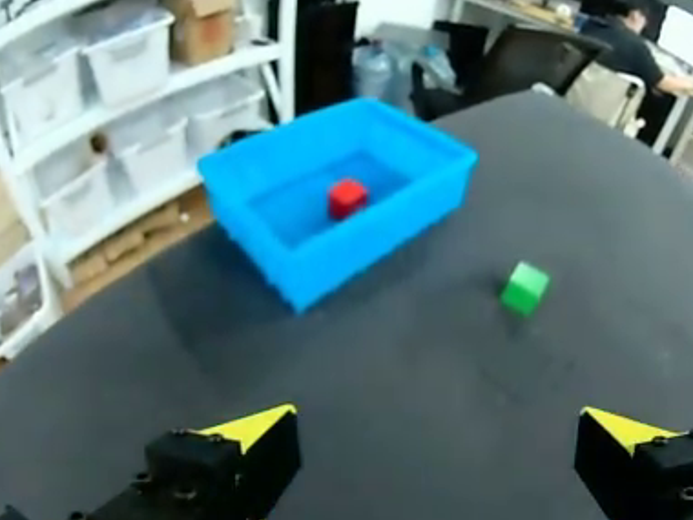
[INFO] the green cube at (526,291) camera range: 302 mm
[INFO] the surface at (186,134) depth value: 1418 mm
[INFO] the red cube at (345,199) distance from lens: 369 mm
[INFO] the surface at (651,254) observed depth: 374 mm
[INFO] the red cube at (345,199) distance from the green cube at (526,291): 188 mm
